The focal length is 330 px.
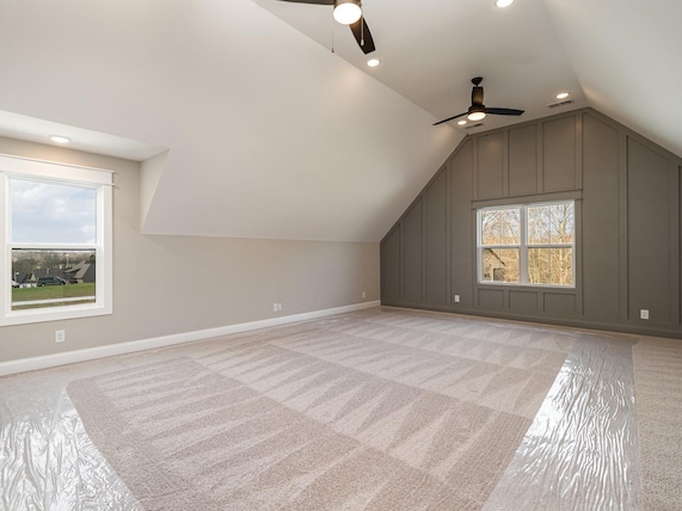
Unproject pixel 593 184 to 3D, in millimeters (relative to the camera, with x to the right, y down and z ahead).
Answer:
(3820, -1079, 5114)

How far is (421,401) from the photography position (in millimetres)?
2648

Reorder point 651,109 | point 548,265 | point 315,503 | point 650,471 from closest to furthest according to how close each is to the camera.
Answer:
point 315,503
point 650,471
point 651,109
point 548,265

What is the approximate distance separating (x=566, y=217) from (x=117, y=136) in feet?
20.7

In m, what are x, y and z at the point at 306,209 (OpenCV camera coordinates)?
(-0.57, -0.74, 5.32)

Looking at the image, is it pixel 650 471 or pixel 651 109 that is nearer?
pixel 650 471

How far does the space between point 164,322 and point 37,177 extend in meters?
2.08

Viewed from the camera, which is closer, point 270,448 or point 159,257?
point 270,448

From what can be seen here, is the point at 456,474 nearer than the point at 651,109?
Yes

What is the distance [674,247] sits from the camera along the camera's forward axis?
4.56 meters

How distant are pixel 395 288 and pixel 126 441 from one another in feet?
19.3

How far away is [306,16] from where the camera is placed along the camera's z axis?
2854mm

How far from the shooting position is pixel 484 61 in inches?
147

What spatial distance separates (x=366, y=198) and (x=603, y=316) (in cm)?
410

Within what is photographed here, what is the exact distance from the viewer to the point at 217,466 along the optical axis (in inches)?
71.4

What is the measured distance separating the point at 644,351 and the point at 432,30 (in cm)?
433

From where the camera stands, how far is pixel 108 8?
227cm

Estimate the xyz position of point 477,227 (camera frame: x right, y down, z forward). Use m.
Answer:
(2.53, -0.52, 6.21)

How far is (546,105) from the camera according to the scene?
16.5 ft

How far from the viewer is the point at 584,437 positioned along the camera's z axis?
7.02ft

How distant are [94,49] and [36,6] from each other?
379mm

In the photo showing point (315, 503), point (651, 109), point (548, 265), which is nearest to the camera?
point (315, 503)

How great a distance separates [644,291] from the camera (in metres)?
4.76
